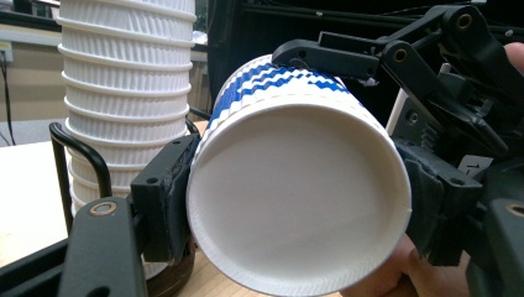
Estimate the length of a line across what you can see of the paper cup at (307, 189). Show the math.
True span ≈ 6.5 cm
Edge pixels: (201, 145), (405, 230)
Span in the image = √((405 - 201)² + (230 - 145)²) = 221 px
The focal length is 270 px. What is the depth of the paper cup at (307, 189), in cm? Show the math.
Distance = focal length · true span / span in the image = 270 · 6.5 / 221 = 7.9 cm
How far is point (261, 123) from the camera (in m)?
0.076
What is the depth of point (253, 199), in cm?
8.3
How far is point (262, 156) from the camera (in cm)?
7.9
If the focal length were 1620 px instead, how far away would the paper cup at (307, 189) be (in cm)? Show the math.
Distance = focal length · true span / span in the image = 1620 · 6.5 / 221 = 47.6 cm
